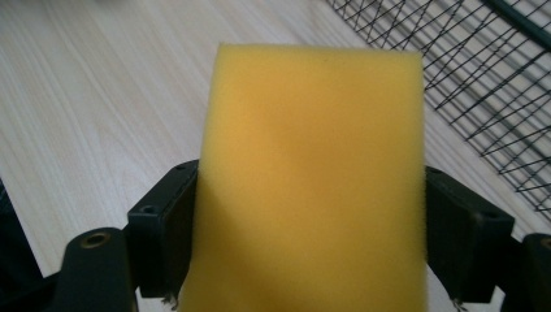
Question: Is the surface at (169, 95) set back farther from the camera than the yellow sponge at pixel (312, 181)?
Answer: Yes

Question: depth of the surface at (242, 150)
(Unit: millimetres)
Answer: 85 millimetres

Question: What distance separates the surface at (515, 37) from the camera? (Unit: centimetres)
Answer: 19.6 centimetres

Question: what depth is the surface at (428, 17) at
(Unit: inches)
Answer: 8.1 inches

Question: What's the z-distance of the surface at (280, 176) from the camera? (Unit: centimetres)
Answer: 8.3 centimetres

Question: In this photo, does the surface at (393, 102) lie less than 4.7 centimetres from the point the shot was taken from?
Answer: No

